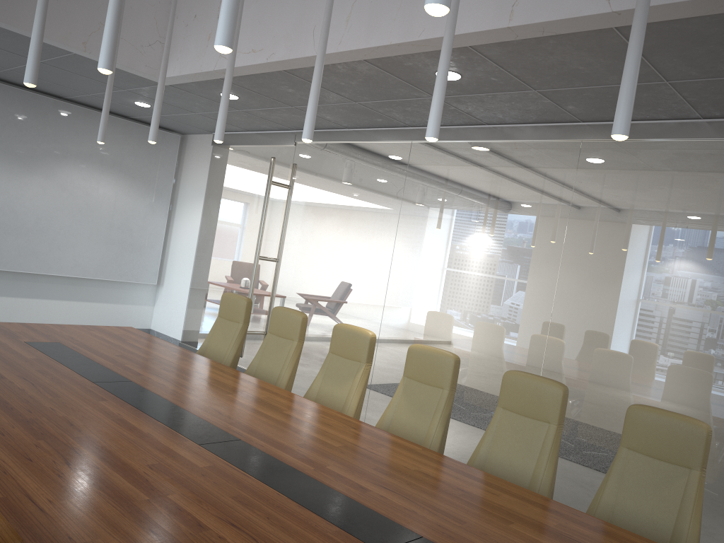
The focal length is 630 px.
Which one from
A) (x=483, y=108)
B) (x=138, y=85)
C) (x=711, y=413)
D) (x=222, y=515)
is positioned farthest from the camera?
(x=138, y=85)

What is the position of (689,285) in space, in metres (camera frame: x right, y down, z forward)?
(2.61, 0.11, 5.00)

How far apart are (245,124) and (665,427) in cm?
675

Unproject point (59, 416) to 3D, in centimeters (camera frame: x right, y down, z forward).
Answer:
(-155, 74, 320)

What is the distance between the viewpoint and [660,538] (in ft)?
10.6

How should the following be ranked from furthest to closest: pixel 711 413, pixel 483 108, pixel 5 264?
pixel 5 264 > pixel 483 108 > pixel 711 413

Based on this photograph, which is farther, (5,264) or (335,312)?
(5,264)

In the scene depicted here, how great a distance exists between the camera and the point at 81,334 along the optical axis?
5.46 meters

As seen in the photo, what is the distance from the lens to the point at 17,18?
18.6ft

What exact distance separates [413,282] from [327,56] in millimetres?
2754

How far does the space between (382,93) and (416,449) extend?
137 inches

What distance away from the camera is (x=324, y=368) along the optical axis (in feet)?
16.7

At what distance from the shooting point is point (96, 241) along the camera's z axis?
9.47m

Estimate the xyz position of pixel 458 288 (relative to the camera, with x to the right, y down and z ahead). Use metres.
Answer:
(1.00, 0.17, 6.46)

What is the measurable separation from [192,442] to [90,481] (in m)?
0.69

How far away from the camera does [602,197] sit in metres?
5.54

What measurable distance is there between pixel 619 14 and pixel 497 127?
2893 mm

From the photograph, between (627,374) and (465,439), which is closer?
(627,374)

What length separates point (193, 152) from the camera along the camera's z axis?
10203mm

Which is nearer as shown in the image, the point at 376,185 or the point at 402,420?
the point at 402,420

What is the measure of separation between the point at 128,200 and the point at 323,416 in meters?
6.93

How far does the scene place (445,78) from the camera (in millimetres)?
3306

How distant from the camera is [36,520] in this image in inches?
83.0
